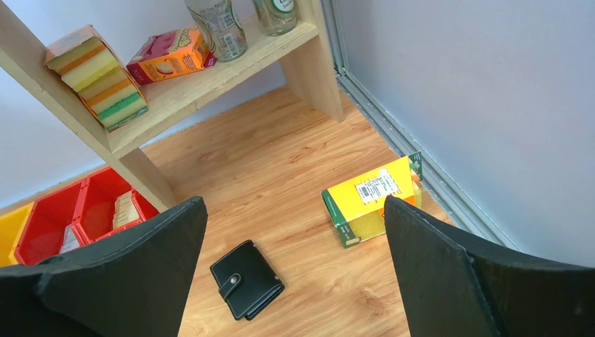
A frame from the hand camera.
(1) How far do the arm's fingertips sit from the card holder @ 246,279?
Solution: roughly 34.2 centimeters
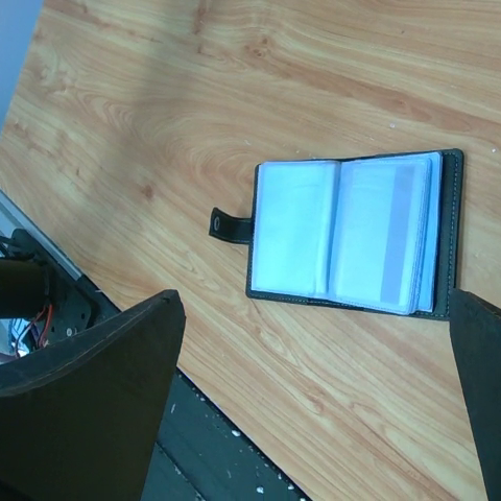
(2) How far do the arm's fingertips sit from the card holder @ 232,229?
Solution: roughly 21.0 centimeters
